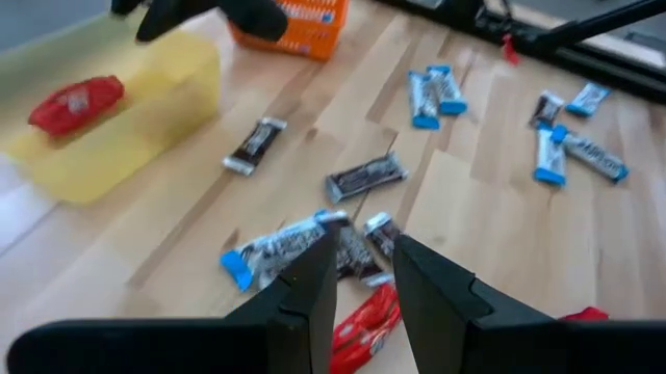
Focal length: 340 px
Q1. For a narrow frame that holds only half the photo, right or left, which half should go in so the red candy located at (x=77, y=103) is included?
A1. Left.

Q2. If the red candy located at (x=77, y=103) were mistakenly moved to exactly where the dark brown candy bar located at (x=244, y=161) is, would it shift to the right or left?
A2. Right.

